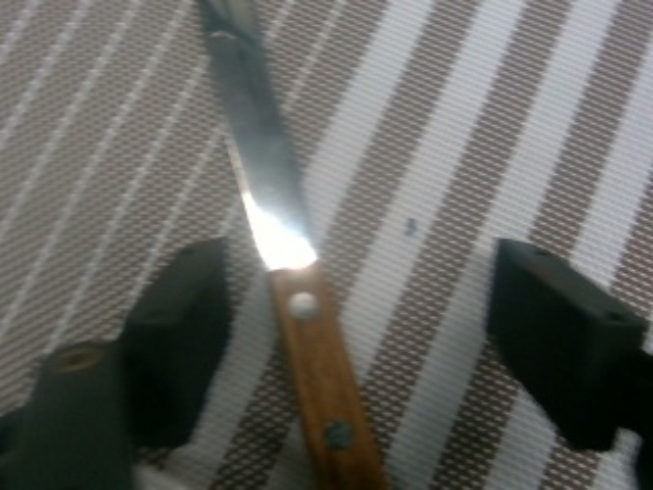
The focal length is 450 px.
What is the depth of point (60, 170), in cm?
11.3
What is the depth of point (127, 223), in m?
0.111
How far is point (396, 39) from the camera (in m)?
0.119
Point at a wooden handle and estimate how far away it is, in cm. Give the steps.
Position in the image: (339, 442)
Opposite edges: (295, 389), (352, 373)
Apparent span = sqrt((352 - 295)^2 + (389 - 373)^2) = 59 px
Physical span: about 1.1 cm
Depth = focal length * physical span / apparent span = 450 * 1.1 / 59 = 8.4 cm
